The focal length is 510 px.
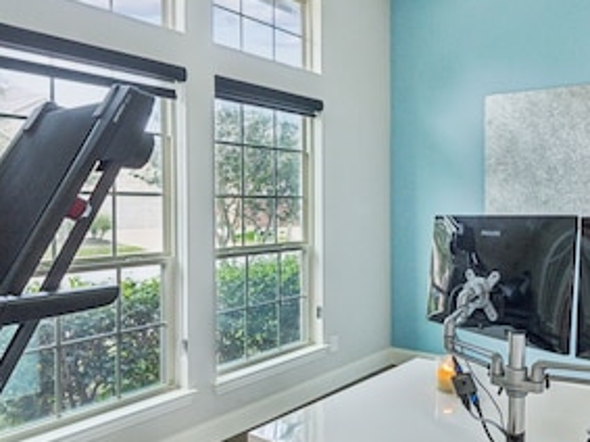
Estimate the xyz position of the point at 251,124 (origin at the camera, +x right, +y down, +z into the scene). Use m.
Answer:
(-0.21, -0.60, 3.32)

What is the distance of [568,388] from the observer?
150 centimetres

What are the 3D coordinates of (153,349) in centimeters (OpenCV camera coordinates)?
(-65, 65, 298)

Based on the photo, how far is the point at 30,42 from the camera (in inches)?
95.4

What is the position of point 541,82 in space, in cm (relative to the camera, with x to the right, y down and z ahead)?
(170, -97, 321)

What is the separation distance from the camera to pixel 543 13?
3175 millimetres

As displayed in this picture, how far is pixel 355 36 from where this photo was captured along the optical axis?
3858 mm

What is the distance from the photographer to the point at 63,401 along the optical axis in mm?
2710

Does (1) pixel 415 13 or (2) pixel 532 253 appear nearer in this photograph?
(2) pixel 532 253

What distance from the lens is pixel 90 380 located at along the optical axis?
2.77 meters

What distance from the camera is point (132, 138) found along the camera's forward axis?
1528 mm

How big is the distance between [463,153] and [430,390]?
2.49m

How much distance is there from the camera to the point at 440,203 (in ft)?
12.6

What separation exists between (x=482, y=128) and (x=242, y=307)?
6.71ft

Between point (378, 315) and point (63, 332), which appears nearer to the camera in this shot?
point (63, 332)

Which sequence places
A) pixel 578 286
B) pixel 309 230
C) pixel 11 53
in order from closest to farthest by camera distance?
1. pixel 578 286
2. pixel 11 53
3. pixel 309 230

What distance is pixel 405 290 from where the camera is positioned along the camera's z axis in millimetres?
4095

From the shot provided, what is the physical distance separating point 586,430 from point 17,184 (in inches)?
66.4

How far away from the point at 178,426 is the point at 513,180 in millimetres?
2492

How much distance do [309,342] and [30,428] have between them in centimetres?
163

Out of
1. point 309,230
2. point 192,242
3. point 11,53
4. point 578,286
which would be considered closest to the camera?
point 578,286

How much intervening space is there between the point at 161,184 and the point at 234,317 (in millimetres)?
902
